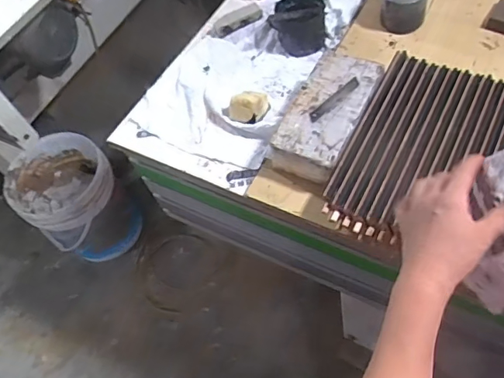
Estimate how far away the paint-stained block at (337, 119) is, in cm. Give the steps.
Endpoints: (353, 57), (290, 174)
True span ≈ 19.7 cm
Apparent span = √((353 − 290)² + (174 − 57)²) = 133 px
Focal length ≈ 480 px
Depth = focal length × true span ÷ apparent span = 480 × 19.7 ÷ 133 = 71.1 cm
